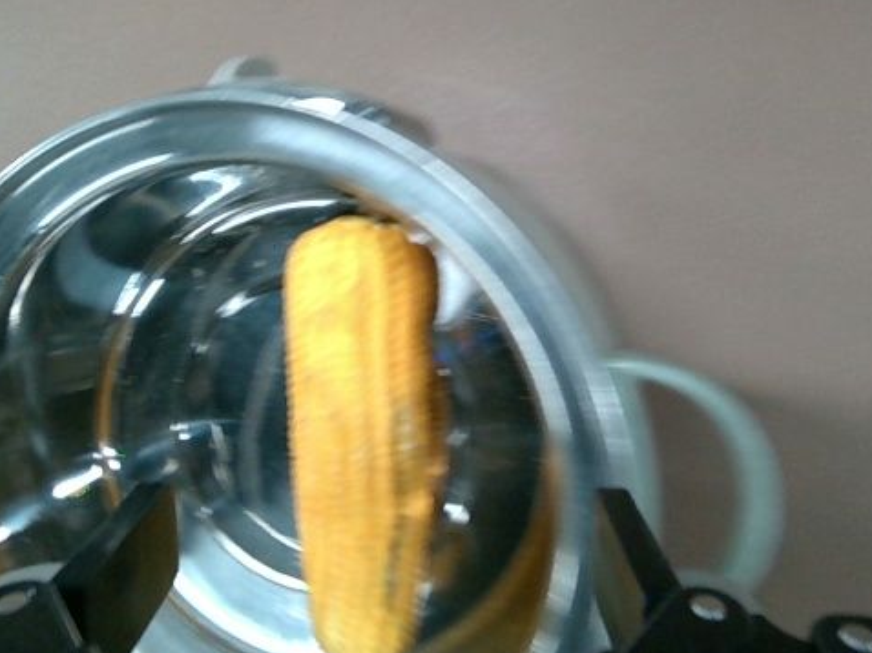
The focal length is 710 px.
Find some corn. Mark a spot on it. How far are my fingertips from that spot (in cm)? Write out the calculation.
Where the fingertips would meet: pixel (390, 504), depth ~ 16.4 cm
Corn: pixel (369, 404), depth ~ 20.0 cm
Ahead = object depth - fingertip depth = 20.0 - 16.4 = 3.6 cm
Right of the fingertips ~ -0.8 cm
Down from the fingertips ~ -1.5 cm
Straight-line distance = sqrt(ahead**2 + right**2 + down**2) = sqrt(3.6**2 + (-0.8)**2 + (-1.5)**2) = 4.0 cm
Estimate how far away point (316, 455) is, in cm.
20.6
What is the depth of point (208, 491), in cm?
28.7
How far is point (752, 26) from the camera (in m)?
0.29
